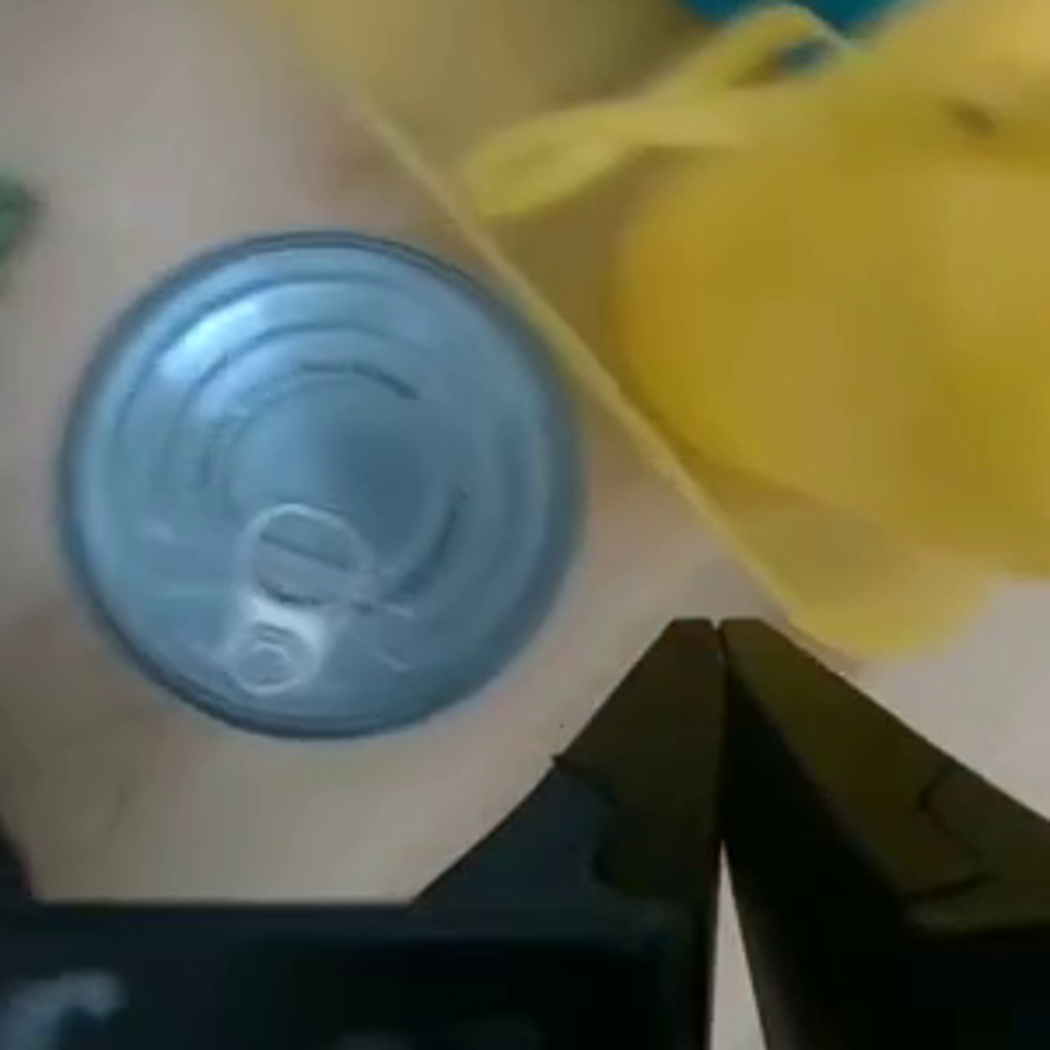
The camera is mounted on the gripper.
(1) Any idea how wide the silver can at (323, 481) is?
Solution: about 84 millimeters
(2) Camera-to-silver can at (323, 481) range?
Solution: about 189 millimeters
